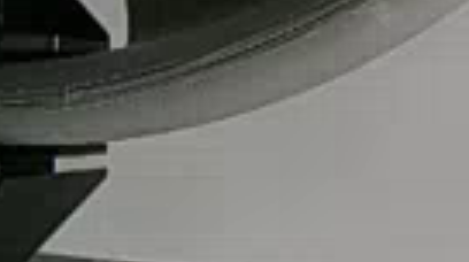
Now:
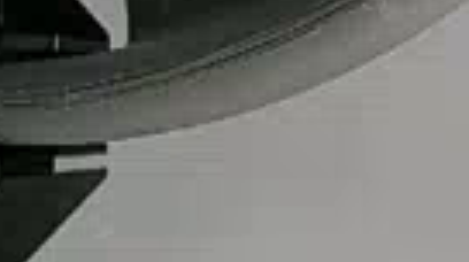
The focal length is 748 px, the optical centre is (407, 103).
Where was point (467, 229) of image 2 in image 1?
out of view
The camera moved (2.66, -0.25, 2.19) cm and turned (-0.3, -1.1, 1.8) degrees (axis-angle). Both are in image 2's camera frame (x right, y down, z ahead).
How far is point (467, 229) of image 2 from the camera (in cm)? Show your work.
Match in image 1: out of view, so can't triangulate
Depth by eye ≈ 41.9 cm
